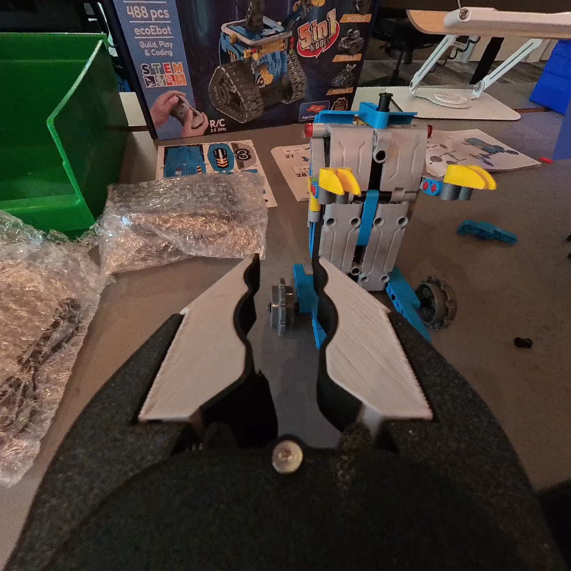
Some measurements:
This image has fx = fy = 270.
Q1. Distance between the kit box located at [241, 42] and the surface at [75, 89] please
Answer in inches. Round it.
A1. 8

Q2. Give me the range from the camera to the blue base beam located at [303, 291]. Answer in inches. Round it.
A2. 8

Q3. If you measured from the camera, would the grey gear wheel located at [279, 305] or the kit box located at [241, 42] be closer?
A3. grey gear wheel

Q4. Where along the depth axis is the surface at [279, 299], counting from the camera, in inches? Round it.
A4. 7

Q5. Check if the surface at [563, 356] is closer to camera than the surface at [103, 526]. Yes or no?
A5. no

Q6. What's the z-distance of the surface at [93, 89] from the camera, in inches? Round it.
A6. 10

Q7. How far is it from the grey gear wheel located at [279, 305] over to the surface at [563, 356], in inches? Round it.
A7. 8

